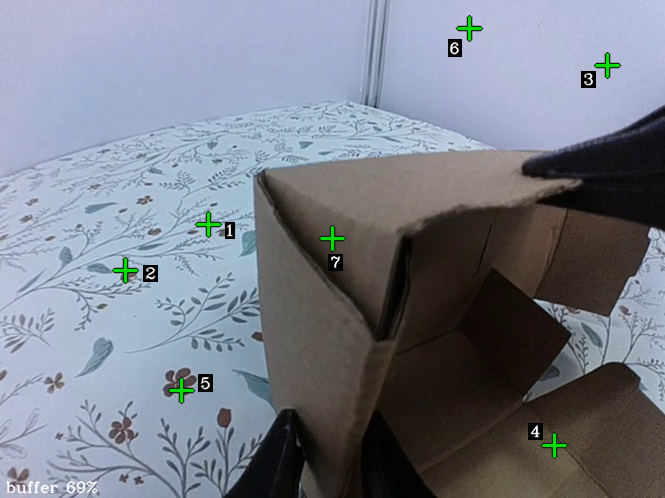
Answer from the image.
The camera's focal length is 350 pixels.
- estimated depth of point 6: 52.3 centimetres
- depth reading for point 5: 14.2 centimetres
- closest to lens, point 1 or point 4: Point 4
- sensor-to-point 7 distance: 6.1 centimetres
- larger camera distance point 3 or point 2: Point 3
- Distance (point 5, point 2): 10.7 centimetres
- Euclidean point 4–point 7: 15.0 centimetres
